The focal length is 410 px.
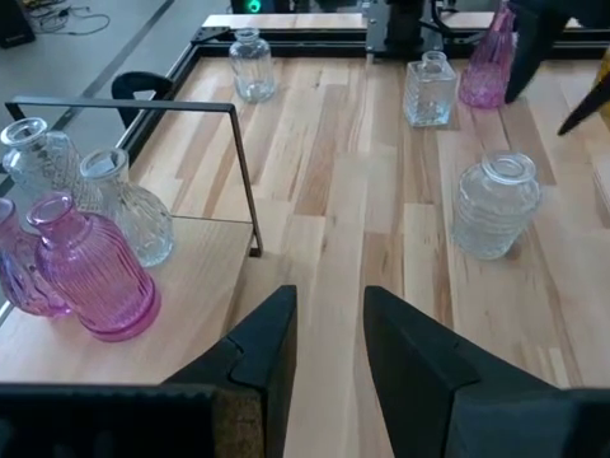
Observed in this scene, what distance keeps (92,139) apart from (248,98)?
1807 millimetres

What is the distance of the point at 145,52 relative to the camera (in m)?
2.748

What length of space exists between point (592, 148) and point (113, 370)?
59.5 centimetres

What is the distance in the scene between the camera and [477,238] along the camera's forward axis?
1.339 feet

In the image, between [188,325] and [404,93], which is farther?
[404,93]

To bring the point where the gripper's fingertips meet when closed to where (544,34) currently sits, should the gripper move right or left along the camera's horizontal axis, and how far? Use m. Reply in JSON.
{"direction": "right", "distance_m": 0.164}

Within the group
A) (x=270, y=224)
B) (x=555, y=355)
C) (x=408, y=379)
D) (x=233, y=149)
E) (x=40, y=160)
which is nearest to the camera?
(x=408, y=379)

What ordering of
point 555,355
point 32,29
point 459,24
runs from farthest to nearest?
point 32,29
point 459,24
point 555,355

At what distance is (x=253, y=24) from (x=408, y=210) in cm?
55.0

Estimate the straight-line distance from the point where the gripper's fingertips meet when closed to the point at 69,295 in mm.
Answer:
256

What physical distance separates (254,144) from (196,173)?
92mm

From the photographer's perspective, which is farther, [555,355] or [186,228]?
[186,228]

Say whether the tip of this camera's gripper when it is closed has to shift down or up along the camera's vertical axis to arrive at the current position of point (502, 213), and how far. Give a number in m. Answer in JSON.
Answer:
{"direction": "up", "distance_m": 0.034}

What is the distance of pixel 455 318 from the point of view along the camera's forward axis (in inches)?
15.00

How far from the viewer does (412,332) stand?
0.077 metres

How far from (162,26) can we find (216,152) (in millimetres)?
2969

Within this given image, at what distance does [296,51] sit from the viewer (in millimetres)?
731

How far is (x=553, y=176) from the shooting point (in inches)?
19.49

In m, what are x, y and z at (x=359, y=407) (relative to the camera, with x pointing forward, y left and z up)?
(0.334, -0.044, -0.146)

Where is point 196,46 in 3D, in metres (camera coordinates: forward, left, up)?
(0.751, 0.200, 0.334)

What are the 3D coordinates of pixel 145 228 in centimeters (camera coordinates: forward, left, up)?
(35.7, 13.9, 0.1)

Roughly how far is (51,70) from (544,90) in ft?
9.858

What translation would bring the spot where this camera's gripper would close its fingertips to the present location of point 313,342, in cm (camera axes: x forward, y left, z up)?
(26.5, 0.1, -8.3)

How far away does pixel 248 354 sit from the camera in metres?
0.067

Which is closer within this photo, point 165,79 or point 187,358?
point 187,358

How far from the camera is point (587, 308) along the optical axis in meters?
0.379

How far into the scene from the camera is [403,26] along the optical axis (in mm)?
673
